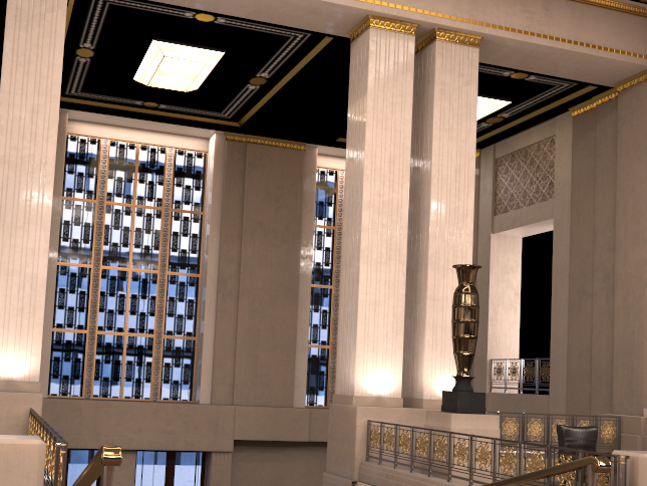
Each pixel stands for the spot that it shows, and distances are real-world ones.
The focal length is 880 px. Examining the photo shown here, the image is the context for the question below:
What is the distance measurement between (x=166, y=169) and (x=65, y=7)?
781 cm

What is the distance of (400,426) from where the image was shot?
1051 cm

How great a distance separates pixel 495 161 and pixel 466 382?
8.68m

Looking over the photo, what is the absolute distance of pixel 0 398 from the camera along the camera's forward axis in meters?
9.89

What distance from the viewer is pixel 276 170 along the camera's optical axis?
62.1 feet

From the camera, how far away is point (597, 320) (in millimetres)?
14813

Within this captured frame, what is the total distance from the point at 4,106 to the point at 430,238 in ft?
19.2

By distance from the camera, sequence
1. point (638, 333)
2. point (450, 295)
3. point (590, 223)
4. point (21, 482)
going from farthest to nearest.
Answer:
point (590, 223)
point (638, 333)
point (450, 295)
point (21, 482)

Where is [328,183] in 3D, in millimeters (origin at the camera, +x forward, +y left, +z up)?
(20050, -107, 1331)

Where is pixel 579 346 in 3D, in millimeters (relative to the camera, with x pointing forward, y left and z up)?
(15216, -4390, -1790)

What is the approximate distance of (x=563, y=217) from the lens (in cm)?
1611

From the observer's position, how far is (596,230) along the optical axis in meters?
15.1

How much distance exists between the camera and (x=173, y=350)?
1828cm

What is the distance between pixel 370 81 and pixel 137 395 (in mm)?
8860

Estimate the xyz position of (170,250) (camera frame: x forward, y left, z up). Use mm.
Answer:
(18548, 3232, -164)

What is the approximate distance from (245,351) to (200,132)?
4.71 m

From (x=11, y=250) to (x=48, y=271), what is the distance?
269 inches

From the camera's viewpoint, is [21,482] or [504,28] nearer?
[21,482]

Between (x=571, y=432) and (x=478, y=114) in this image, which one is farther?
(x=478, y=114)

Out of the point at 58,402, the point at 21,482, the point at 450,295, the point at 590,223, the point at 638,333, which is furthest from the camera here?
the point at 58,402

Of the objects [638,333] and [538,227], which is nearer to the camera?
[638,333]

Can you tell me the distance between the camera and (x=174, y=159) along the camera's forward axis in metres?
18.8

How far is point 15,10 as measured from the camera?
10.8 meters
